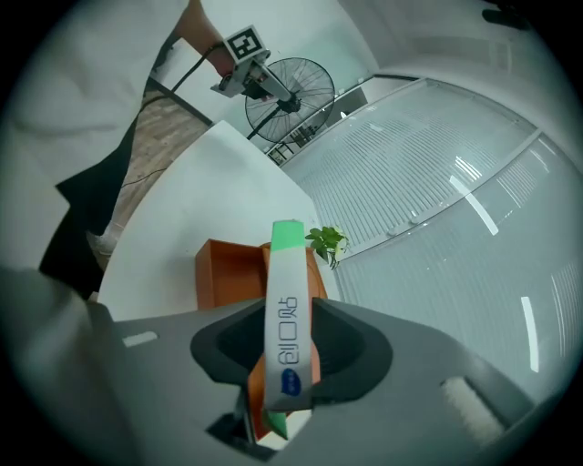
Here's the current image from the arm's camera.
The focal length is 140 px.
pixel column 363, row 202 distance to camera	23.5 inches.
pixel column 177, row 243 distance to camera	6.3 inches.
pixel column 240, row 189 distance to camera	12.3 inches.
pixel column 220, row 140 distance to camera	13.0 inches.
pixel column 370, row 157 distance to camera	26.3 inches.
pixel column 250, row 183 distance to camera	14.0 inches.
